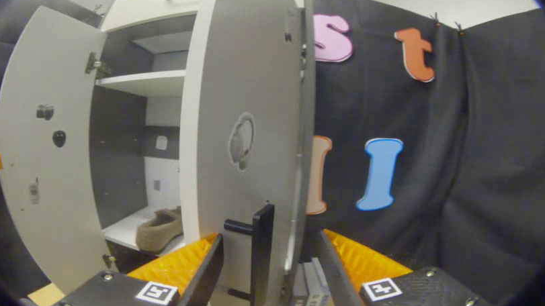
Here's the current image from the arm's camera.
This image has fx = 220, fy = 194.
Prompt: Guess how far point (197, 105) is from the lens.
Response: Around 125 millimetres.

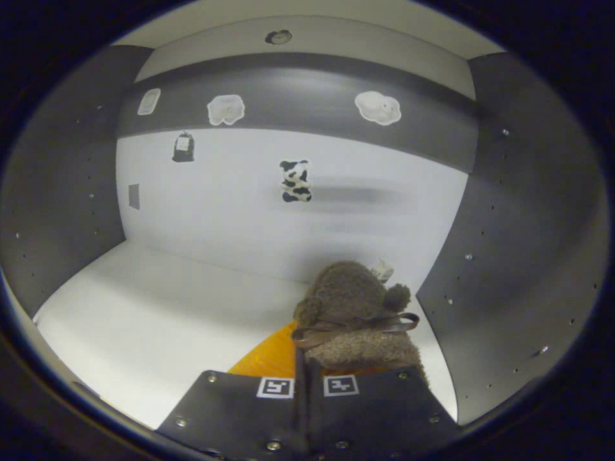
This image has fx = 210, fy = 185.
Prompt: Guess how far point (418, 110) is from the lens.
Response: Around 156 millimetres.

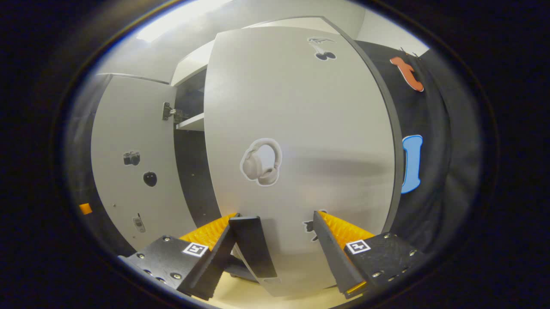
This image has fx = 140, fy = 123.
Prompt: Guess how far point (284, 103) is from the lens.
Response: Around 139 millimetres.

